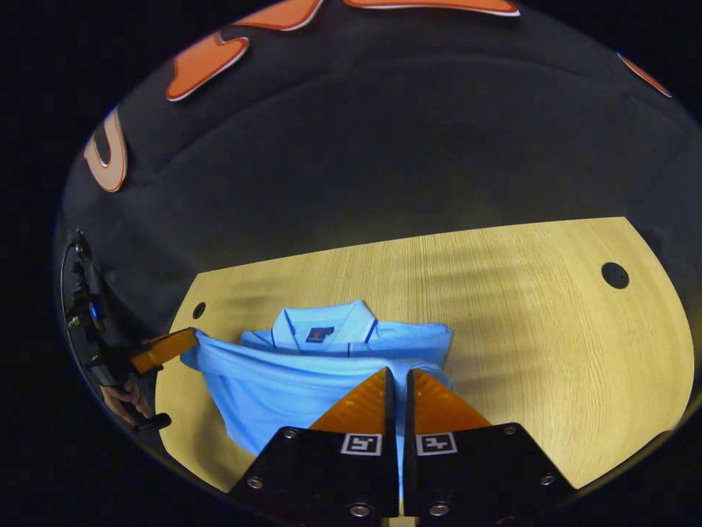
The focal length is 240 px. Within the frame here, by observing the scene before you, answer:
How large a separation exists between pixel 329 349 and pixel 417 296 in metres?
0.143

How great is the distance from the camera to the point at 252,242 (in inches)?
16.64

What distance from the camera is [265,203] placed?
326 millimetres

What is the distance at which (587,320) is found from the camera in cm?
16.5

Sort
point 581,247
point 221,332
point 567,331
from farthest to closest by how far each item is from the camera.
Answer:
point 221,332 → point 581,247 → point 567,331

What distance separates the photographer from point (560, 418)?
11.1 cm

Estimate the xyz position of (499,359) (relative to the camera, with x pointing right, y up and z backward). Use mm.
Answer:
(156, -120, -197)

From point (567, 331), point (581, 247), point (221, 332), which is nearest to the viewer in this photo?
point (567, 331)

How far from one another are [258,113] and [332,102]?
0.287ft

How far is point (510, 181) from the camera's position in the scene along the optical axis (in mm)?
230

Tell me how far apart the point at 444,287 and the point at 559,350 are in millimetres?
180

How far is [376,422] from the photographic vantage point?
0.256ft

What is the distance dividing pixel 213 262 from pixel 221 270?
0.214 ft

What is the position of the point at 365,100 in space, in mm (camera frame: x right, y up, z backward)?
(4, 186, -183)

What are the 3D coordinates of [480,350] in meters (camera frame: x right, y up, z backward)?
(0.140, -0.111, -0.215)

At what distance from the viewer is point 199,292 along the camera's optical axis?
0.559m

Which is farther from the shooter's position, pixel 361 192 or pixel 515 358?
pixel 361 192

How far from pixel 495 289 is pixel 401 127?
0.824 feet

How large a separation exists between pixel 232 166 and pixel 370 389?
0.330m

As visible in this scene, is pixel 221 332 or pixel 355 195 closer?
pixel 355 195

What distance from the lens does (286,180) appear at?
0.288m

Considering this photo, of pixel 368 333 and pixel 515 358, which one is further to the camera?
pixel 368 333

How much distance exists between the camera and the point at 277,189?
30.2 cm
